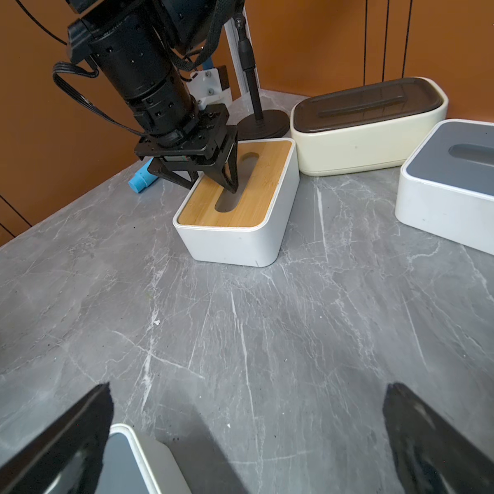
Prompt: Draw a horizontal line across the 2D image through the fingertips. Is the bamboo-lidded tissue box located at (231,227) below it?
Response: No

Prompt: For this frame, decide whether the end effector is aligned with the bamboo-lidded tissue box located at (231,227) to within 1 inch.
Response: No

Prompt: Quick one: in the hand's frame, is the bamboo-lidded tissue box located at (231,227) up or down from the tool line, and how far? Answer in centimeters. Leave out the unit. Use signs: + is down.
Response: 4

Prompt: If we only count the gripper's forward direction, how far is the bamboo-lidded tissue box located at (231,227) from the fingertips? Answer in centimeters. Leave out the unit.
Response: 22

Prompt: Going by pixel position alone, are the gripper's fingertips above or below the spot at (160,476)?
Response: Above

